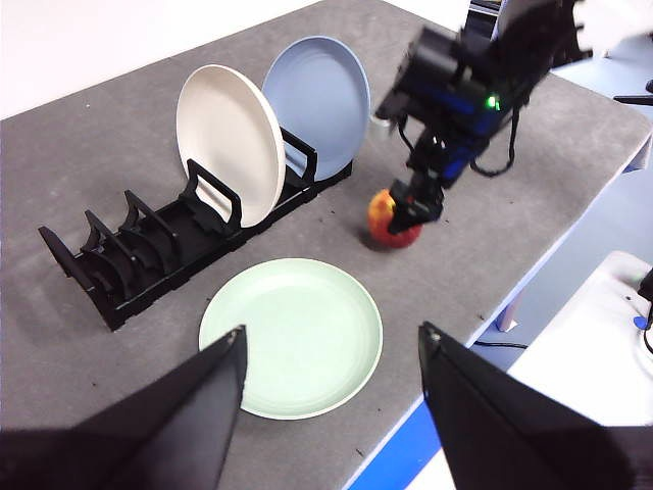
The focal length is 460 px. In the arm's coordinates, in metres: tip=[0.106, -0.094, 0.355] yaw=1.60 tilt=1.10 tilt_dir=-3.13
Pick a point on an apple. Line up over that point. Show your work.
Apple: at (382, 204)
Where the gripper would land: below the image
Error right in the image ~ 0.068 m
Error up in the image ~ 0.343 m
Image right, in the arm's axes = (cos(yaw), sin(yaw)) = (cos(1.60), sin(1.60)) = (-0.029, 1.000)
Image up, in the arm's axes = (-sin(yaw), cos(yaw)) = (-1.000, -0.029)
Move = error right * image right + error up * image up = 0.068 * (-0.029, 1.000) + 0.343 * (-1.000, -0.029) = (-0.345, 0.058) m
Goal = tip + move = (0.106, -0.094) + (-0.345, 0.058) = (-0.239, -0.036) m
Length of the move = sqrt((-0.345)**2 + 0.058**2) = 0.350 m
Lined up already (within 0.02 m)? 0.350 >= 0.02, so no
